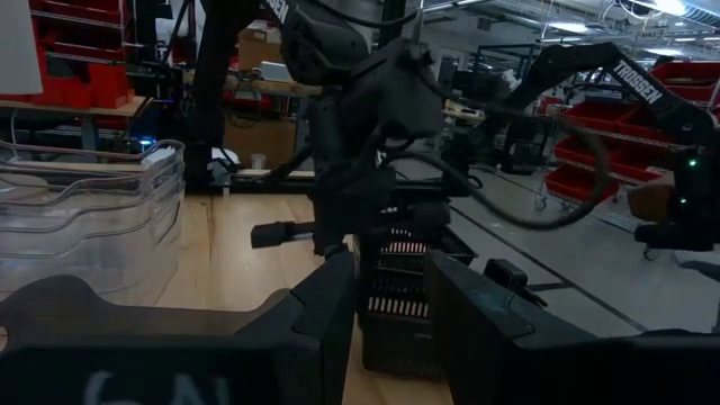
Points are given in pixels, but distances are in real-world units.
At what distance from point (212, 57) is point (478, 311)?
23.84 inches

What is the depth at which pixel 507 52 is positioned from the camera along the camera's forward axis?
4412mm

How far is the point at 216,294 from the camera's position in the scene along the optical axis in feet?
1.350

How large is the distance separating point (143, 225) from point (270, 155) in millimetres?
2123

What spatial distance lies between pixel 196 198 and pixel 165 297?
0.304 m

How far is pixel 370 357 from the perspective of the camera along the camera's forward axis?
1.092 ft

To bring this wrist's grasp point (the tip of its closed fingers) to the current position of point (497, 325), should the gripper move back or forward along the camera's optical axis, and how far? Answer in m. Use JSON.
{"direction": "back", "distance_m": 0.046}

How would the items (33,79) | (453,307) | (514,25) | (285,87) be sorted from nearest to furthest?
(453,307) < (33,79) < (285,87) < (514,25)

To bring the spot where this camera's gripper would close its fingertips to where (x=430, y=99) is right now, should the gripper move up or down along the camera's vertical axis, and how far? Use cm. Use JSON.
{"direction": "up", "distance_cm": 10.3}

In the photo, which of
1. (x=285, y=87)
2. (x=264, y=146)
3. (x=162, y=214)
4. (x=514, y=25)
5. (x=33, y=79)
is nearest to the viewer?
(x=162, y=214)

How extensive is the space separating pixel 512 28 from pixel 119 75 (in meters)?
4.185

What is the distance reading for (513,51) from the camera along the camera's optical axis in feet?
14.449

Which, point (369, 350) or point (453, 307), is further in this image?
point (369, 350)

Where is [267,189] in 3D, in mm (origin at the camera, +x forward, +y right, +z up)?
(741, -195, 34)

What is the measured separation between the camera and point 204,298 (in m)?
0.399

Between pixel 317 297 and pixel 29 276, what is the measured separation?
0.346 m

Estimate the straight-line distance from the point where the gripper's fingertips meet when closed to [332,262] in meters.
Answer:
0.024

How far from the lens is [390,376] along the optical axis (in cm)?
33.6

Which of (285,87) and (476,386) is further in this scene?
(285,87)

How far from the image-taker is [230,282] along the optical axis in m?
0.436

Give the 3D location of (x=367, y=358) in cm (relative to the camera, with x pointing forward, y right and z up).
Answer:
(33.5, 0.4, -14.0)

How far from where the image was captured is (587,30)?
4.305 metres

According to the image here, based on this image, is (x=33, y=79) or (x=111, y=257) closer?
(x=111, y=257)

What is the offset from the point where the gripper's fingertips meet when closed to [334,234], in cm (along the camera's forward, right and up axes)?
(19.9, -3.4, -0.5)

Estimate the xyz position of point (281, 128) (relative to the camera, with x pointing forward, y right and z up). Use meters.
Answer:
(2.347, -0.523, 0.498)

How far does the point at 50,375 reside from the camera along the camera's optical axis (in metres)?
0.033

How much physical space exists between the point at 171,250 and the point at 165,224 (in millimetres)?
46
